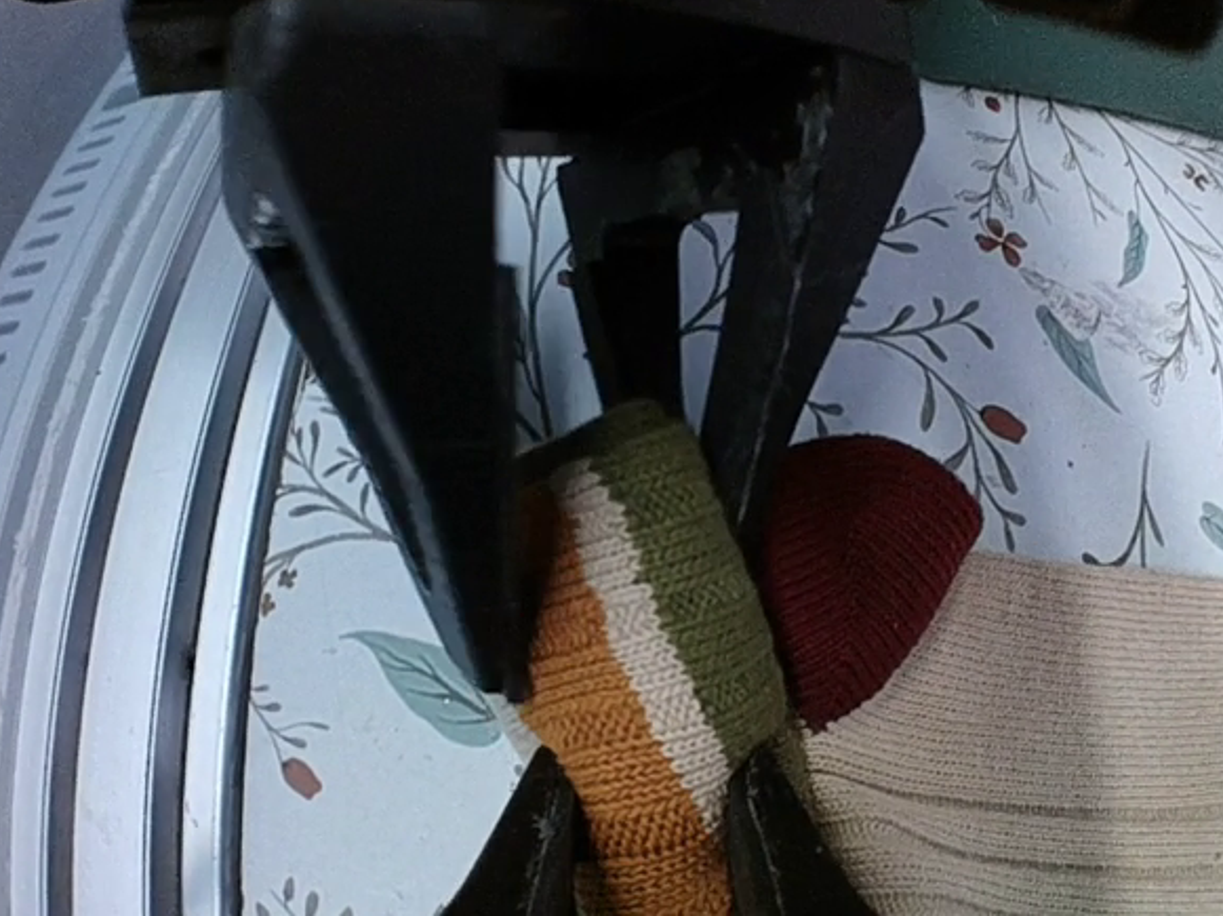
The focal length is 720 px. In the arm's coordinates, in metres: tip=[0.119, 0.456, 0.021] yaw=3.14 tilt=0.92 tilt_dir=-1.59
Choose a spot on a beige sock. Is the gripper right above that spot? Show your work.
Beige sock: at (1089, 742)
Where the gripper would land: (653, 770)
Offset right in the picture: about 0.081 m
Offset up in the picture: about -0.005 m, ignoring height (the point only appears above the landing spot because of the viewpoint)
Picture right, in the arm's axes = (cos(yaw), sin(yaw)) = (cos(3.14), sin(3.14)) = (-1.000, 0.002)
Picture up, in the arm's axes = (-sin(yaw), cos(yaw)) = (-0.002, -1.000)
Move = offset right * picture right + offset up * picture up = 0.081 * (-1.000, 0.002) + (-0.005) * (-0.002, -1.000) = (-0.081, 0.005) m
New position = tip + move = (0.119, 0.456) + (-0.081, 0.005) = (0.038, 0.461) m
Distance to move = sqrt((-0.081)^2 + 0.005^2) = 0.081 m
Lined up (within 0.02 m)? 0.081 >= 0.02, so no
